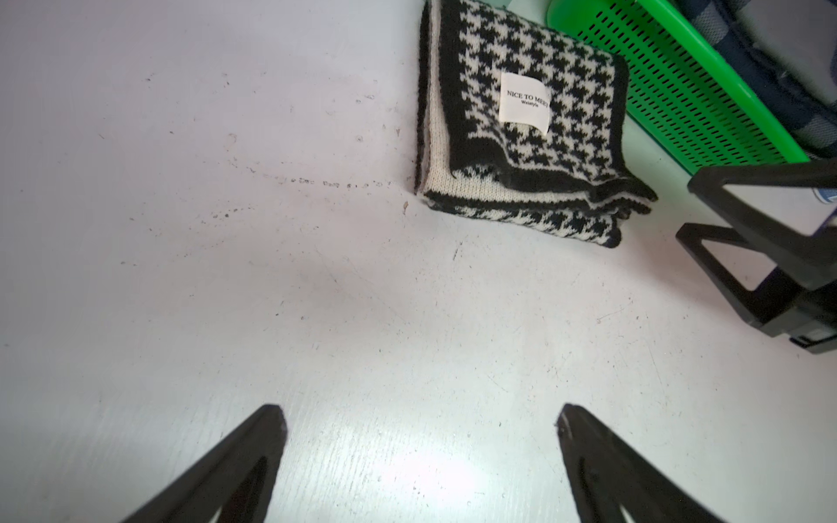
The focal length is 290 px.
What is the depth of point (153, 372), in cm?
17.3
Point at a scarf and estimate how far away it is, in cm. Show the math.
Pixel: (521, 135)
Edges: (515, 223), (555, 30)
Size in the image = sqrt((555 - 515)^2 + (223 - 30)^2) = 197 px
Real size ≈ 17.4 cm
Depth = focal length * real size / size in the image = 290 * 17.4 / 197 = 25.6 cm
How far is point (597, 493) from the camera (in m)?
0.081
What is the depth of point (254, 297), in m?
0.195
